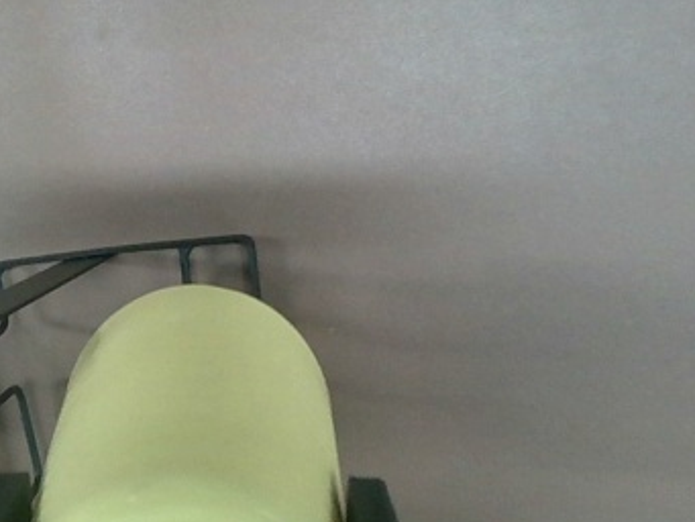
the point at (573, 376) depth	31.7 cm
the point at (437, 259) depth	30.9 cm
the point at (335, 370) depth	31.7 cm
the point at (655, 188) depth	30.5 cm
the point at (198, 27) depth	29.4 cm
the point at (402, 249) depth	30.9 cm
